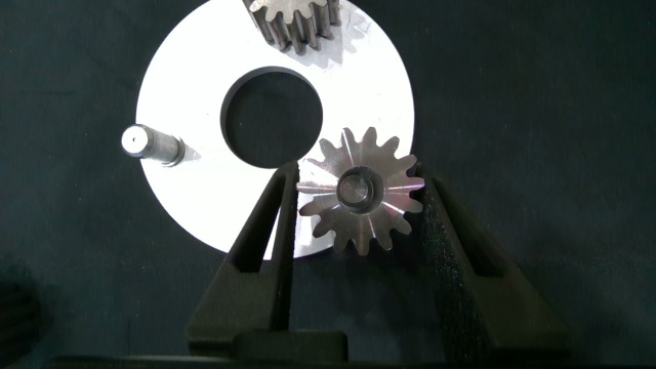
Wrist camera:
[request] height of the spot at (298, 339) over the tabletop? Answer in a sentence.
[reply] It's 10.3 centimeters up.
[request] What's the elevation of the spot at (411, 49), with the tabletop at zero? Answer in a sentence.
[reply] It's 0.0 centimeters up.
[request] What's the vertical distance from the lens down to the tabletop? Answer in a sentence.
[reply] It's 16.5 centimeters up.
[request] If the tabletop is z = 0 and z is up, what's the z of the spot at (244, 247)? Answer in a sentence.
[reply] Its height is 8.2 centimeters.
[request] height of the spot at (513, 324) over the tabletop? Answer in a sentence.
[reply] Its height is 9.5 centimeters.
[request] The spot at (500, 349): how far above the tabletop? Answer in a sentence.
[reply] Its height is 9.9 centimeters.
